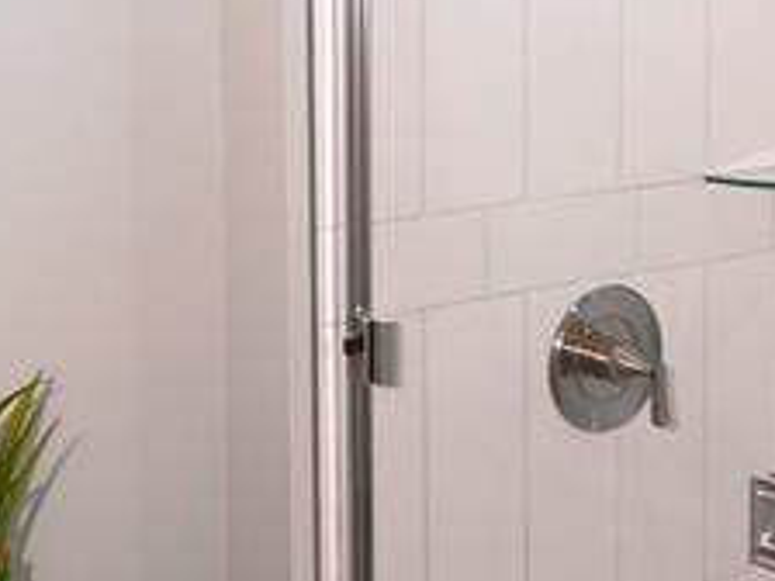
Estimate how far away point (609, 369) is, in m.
1.85
